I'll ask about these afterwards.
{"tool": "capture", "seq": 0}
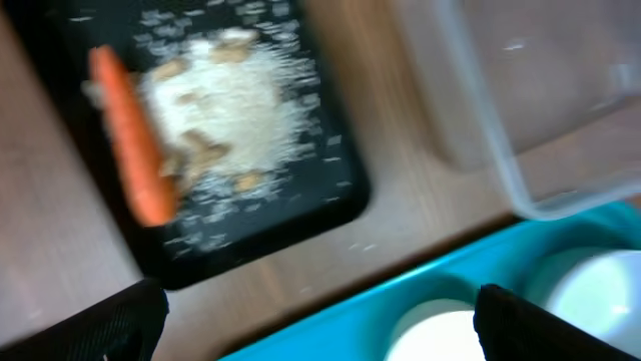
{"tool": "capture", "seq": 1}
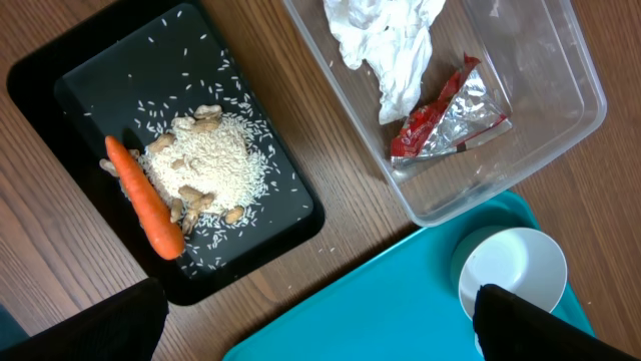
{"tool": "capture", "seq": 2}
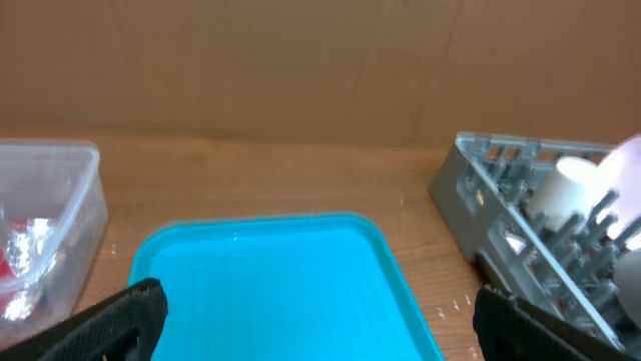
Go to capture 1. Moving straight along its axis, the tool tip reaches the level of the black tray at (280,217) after 23.3 cm.
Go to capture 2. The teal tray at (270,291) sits 29.2 cm from the gripper's fingertips.
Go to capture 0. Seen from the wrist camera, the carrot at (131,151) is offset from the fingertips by 13.8 cm to the left.
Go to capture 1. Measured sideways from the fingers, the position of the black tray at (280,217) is 4.5 cm to the left.
